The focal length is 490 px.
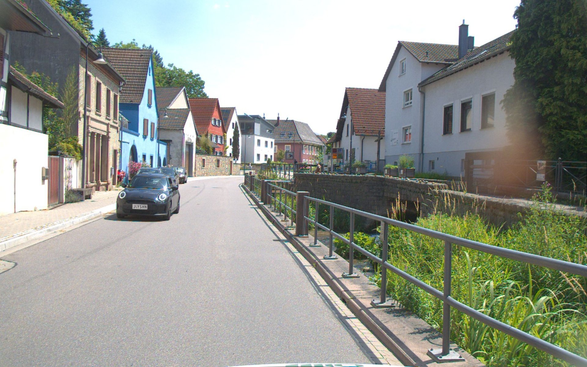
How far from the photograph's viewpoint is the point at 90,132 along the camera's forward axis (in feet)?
83.8

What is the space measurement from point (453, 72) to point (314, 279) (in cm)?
2553

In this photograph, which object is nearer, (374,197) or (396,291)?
(396,291)

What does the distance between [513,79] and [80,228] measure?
20.6 metres

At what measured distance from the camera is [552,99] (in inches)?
770

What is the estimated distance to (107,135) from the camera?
30.0m

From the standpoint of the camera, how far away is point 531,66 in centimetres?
2086

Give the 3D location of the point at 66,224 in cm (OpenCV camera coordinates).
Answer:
(-631, 113, 1345)

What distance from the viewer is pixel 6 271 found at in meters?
7.82

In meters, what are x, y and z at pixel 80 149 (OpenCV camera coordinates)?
(-10.51, -1.44, 23.88)

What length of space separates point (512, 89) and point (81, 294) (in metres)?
20.5

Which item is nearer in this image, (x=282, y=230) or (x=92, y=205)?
(x=282, y=230)

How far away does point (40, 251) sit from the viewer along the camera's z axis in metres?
9.66

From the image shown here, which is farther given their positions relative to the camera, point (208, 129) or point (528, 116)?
point (208, 129)

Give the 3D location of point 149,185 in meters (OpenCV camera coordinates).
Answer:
(-5.56, 0.17, 18.40)

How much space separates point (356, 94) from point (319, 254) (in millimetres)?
45520

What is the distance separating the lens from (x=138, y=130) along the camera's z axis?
4243cm

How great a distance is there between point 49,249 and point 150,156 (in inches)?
1537

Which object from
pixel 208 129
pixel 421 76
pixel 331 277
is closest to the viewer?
pixel 331 277

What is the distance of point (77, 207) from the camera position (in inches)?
759

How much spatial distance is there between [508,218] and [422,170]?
24.9m

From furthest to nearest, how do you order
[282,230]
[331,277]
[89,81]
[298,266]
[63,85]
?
[89,81] → [63,85] → [282,230] → [298,266] → [331,277]

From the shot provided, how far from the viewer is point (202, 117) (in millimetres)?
76950
